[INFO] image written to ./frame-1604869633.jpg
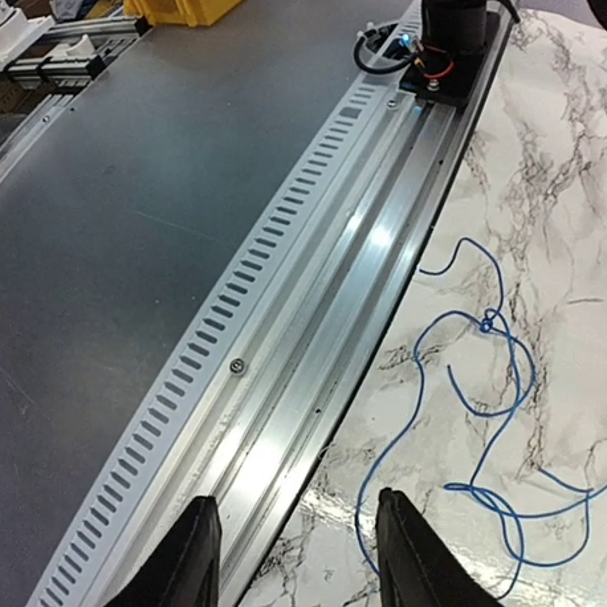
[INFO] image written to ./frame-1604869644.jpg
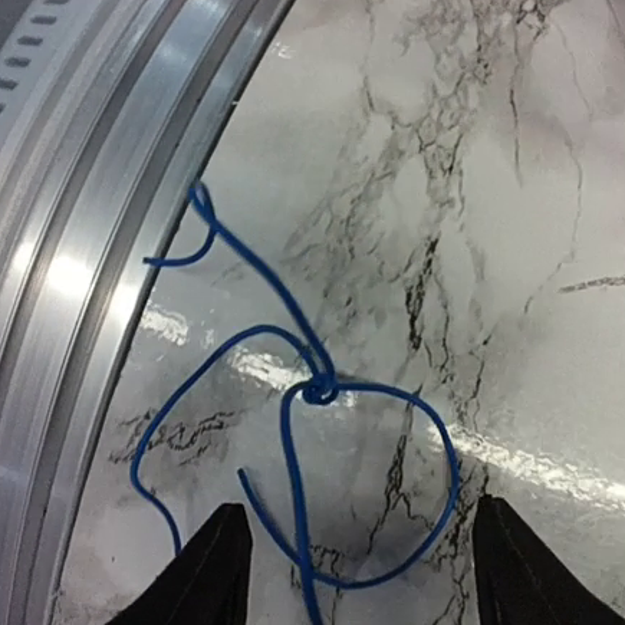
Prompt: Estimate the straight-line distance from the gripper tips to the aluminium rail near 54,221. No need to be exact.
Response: 5 in

